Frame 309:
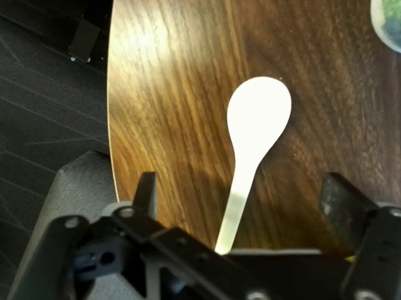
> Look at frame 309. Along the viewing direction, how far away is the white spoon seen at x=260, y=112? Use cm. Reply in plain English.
Looks like 19.0 cm.
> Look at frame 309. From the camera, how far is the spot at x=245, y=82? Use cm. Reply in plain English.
18.5 cm or so.
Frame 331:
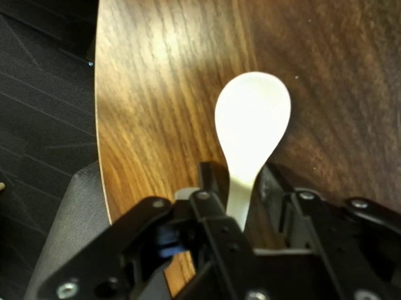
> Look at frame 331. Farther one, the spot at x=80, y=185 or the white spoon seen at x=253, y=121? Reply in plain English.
The spot at x=80, y=185 sits farther back.
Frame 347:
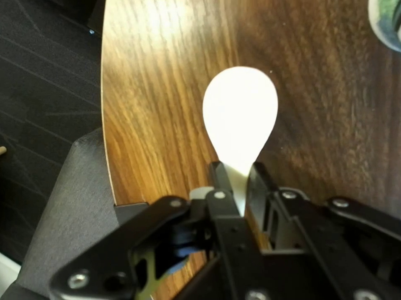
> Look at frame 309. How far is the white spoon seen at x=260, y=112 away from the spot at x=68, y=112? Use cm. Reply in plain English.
I'd say 119.8 cm.
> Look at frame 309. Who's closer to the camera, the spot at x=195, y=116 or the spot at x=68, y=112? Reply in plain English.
Looks like the spot at x=195, y=116.
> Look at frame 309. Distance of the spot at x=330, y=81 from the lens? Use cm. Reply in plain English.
Roughly 19.6 cm from the viewpoint.
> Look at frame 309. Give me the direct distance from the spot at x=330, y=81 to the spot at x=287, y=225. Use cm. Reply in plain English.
About 10.1 cm apart.
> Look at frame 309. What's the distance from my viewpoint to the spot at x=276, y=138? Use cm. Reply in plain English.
Close to 19.5 cm.
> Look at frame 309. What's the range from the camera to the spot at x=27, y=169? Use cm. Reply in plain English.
That's 129.7 cm.
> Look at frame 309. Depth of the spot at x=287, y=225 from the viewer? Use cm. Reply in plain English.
Roughly 22.1 cm.
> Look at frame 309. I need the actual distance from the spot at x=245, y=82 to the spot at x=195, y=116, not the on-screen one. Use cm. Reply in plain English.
Around 3.8 cm, point to point.
